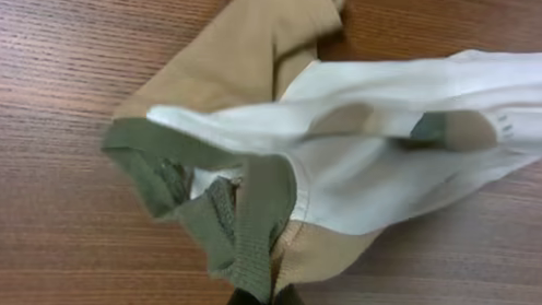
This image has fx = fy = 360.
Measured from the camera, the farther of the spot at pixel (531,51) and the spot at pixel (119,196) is the spot at pixel (531,51).
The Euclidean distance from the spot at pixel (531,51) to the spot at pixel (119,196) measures 0.271 m.
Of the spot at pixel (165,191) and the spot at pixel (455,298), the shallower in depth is the spot at pixel (165,191).
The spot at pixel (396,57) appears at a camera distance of 0.216 m.
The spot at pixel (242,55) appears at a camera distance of 0.192 m.
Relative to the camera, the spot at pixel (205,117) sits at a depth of 0.193 m.
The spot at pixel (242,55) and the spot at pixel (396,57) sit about 0.094 m from each other.
